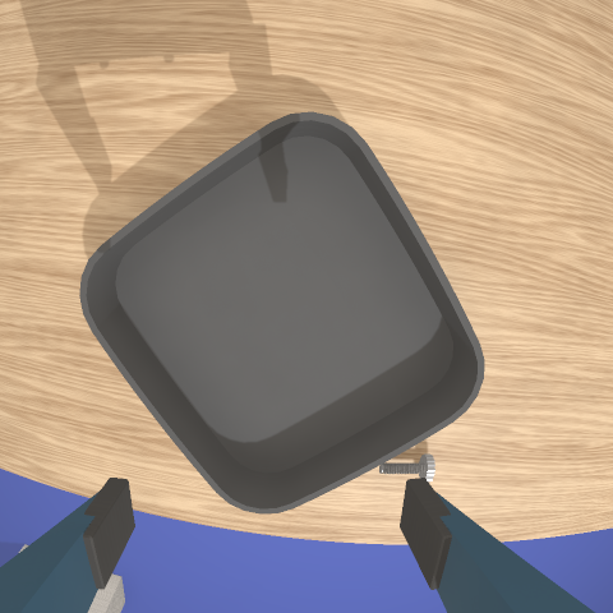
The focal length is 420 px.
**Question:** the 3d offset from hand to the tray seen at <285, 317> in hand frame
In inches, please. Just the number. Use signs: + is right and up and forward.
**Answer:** [0.4, 1.7, 5.2]

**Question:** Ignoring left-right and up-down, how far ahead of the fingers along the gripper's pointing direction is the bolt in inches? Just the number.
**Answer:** 5.1

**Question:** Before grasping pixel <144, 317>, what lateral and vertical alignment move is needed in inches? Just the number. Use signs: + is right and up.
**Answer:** [-3.0, 1.7]

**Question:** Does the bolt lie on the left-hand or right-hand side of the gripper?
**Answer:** right

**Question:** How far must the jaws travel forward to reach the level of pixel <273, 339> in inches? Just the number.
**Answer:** 5.3

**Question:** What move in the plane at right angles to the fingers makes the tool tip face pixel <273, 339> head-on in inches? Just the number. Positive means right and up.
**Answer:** [0.1, 1.2]

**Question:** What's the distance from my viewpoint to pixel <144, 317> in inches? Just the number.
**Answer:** 9.7

